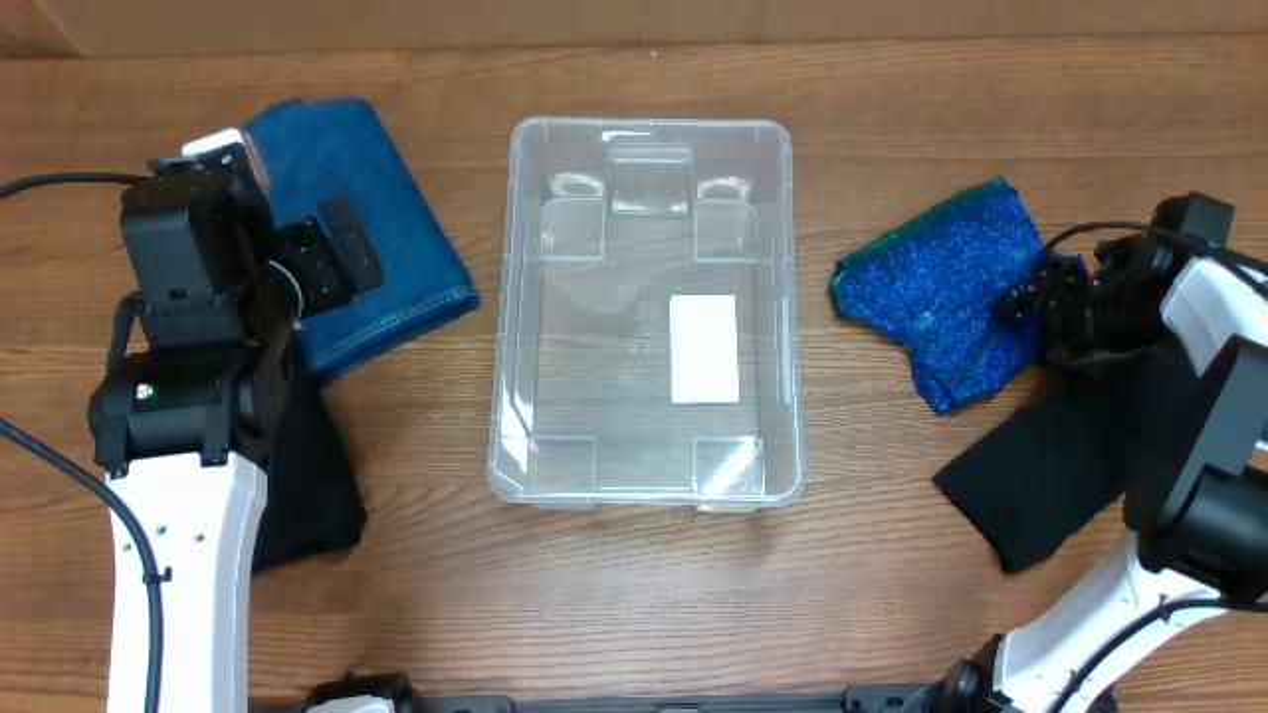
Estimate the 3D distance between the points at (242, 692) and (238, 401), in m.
0.142
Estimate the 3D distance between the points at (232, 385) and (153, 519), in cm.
7.3
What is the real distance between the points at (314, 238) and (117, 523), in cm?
23.7
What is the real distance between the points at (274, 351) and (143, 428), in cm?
8.1
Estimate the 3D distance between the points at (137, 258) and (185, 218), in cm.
3.5
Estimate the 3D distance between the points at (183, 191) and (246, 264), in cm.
5.2
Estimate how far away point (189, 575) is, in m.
0.420
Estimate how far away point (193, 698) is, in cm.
39.9
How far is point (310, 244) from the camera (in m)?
0.606
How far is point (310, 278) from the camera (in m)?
0.617
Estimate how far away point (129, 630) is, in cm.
41.0
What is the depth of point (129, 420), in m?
0.447
